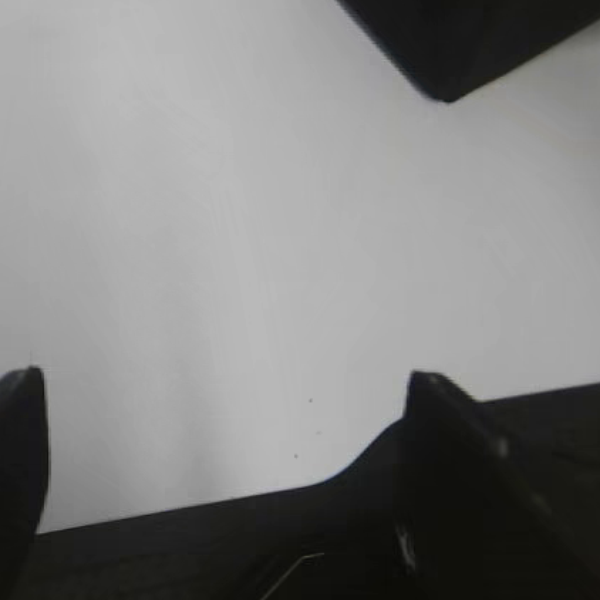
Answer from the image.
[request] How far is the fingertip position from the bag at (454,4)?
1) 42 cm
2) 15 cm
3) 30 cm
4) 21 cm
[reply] 3
